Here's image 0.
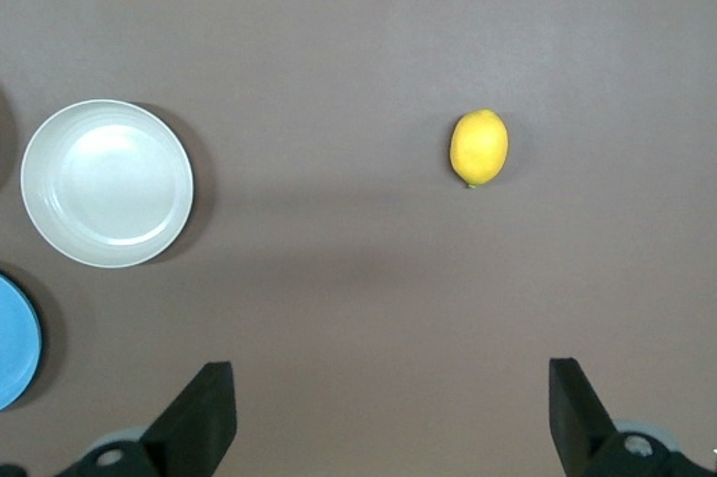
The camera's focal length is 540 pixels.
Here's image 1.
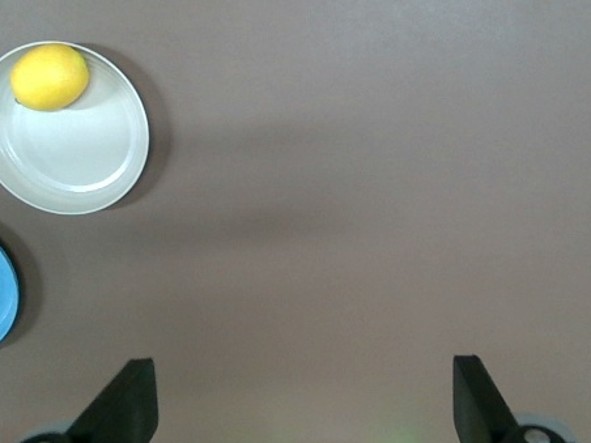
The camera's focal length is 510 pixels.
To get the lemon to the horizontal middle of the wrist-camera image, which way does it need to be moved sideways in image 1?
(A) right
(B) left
A
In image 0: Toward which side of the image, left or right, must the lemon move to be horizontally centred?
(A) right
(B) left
B
